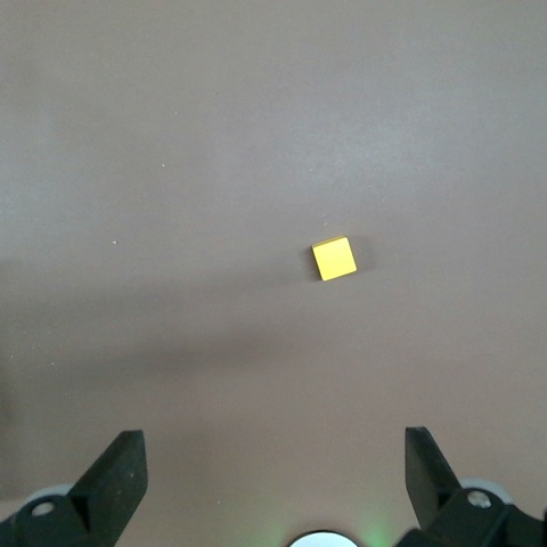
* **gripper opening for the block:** 2.0 inches
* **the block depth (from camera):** 24.4 inches
